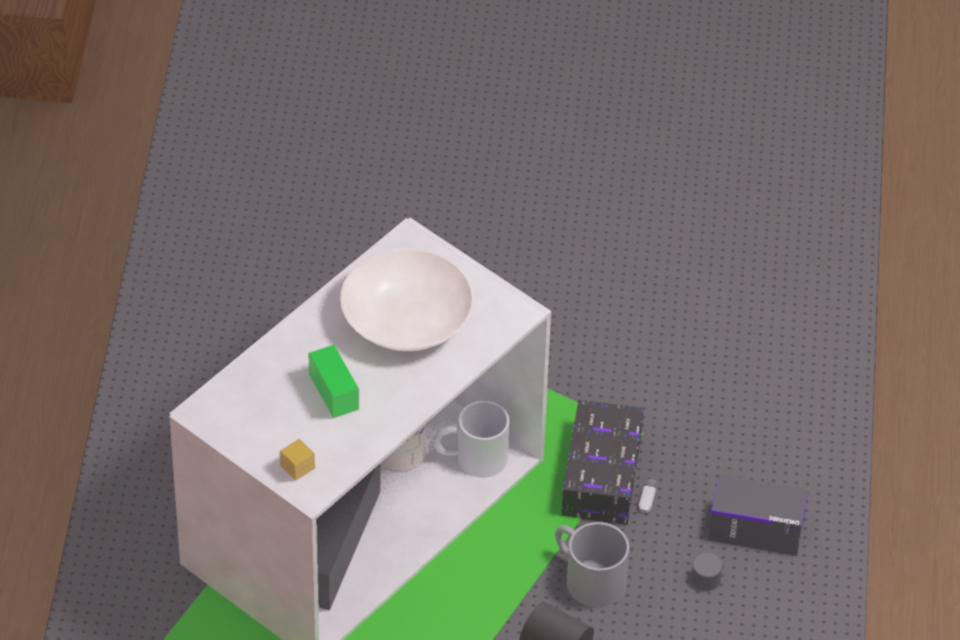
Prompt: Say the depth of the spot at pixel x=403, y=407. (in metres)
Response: 4.91 m

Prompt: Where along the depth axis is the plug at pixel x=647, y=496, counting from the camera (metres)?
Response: 5.22 m

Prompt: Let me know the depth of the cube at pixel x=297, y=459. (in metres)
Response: 4.80 m

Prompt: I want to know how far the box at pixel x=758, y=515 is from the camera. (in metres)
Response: 5.13 m

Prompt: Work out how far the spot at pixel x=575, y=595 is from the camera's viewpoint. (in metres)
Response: 5.11 m

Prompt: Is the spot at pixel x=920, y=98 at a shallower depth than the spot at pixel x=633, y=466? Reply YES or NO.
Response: NO

